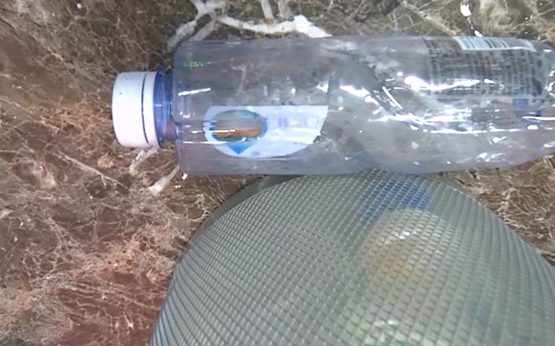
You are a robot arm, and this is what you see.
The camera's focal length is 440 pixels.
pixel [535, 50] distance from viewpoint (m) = 0.179
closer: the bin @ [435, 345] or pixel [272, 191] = bin @ [435, 345]
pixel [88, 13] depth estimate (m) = 0.199
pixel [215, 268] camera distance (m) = 0.194
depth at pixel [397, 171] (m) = 0.194
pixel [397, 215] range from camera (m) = 0.192
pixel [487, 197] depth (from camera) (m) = 0.254
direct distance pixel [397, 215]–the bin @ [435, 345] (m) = 0.070
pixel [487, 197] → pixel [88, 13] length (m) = 0.226
